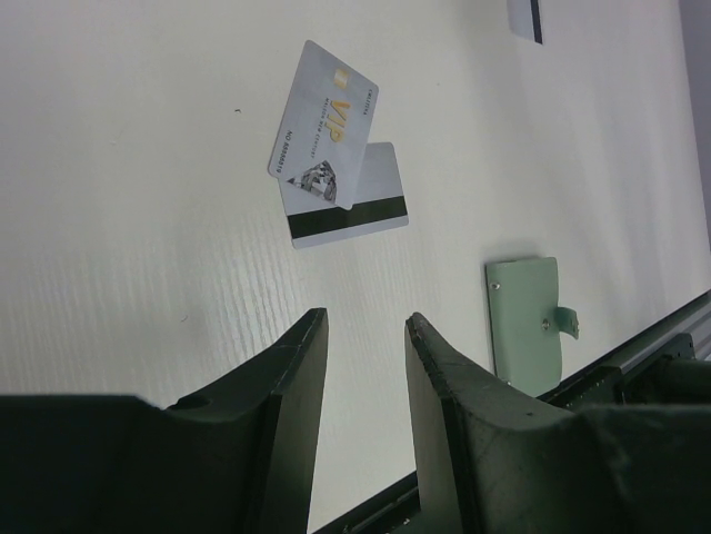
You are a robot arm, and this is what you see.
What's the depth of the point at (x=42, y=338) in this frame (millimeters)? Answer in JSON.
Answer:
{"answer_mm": 166}
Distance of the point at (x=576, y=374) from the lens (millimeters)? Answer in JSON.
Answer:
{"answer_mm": 394}
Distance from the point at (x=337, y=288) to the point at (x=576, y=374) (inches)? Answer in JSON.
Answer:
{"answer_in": 10.6}
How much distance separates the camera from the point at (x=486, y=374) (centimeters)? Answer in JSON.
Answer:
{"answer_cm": 9.2}
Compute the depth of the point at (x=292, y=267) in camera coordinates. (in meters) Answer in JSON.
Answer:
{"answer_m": 0.231}
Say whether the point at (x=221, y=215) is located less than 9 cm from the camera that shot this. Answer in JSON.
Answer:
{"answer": false}
